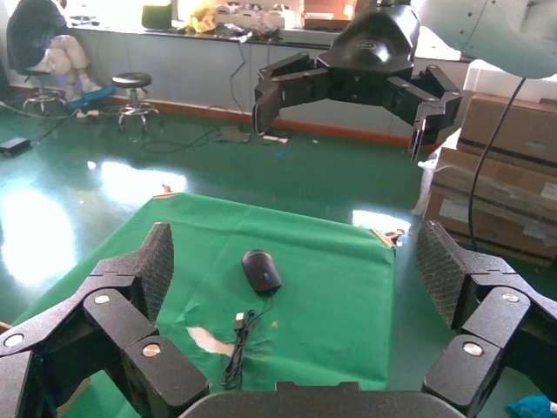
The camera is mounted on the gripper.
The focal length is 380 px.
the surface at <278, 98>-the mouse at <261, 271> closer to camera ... The surface at <278, 98>
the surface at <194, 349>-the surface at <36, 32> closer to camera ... The surface at <194, 349>
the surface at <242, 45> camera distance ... 3.4 m
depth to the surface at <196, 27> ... 3.4 m
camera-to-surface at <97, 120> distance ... 3.8 m
